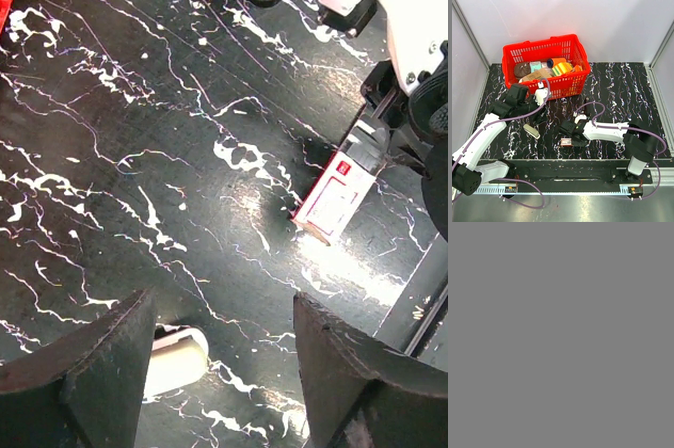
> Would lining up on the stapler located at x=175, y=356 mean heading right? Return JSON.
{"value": false}
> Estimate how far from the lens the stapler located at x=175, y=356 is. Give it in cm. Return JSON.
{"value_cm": 28.9}
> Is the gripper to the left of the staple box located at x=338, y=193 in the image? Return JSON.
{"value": true}
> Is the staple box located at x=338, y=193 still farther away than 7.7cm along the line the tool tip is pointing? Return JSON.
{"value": true}
